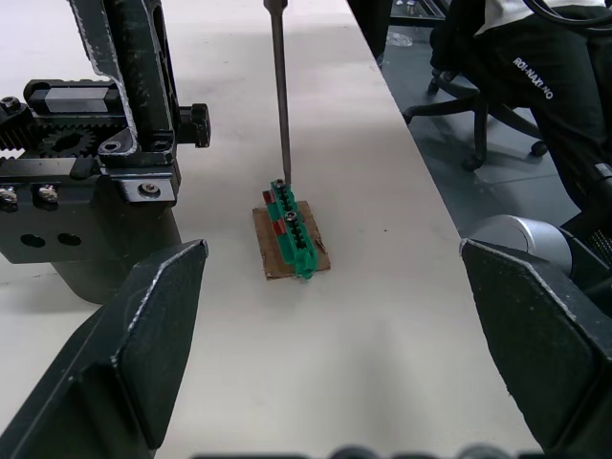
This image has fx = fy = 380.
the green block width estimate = 0.013 m
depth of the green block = 0.152 m
